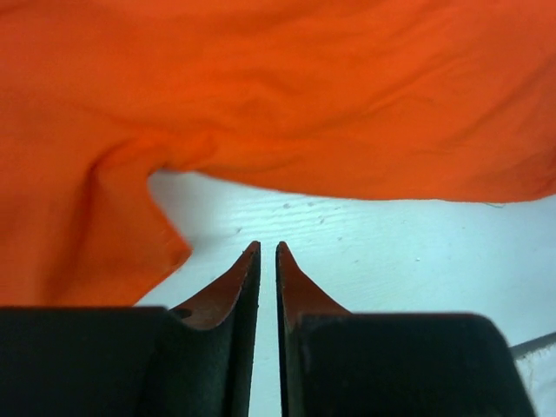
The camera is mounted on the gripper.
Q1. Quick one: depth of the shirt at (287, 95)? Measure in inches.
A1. 8.5

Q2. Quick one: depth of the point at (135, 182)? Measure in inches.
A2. 7.5

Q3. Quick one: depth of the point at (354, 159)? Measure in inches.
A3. 9.4

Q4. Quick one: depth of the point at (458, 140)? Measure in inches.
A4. 10.4

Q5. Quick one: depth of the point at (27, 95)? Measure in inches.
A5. 6.7

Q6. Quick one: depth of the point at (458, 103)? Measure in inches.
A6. 10.2

